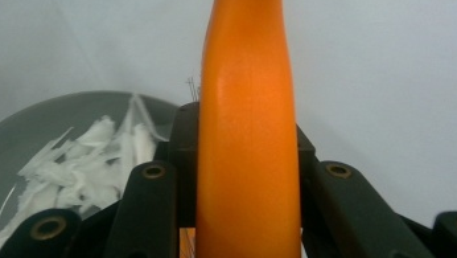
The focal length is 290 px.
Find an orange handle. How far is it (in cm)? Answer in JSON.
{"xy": [248, 212], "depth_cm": 6.6}
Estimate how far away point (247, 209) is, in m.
0.066
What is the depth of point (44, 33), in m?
0.270
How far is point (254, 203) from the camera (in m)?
0.066
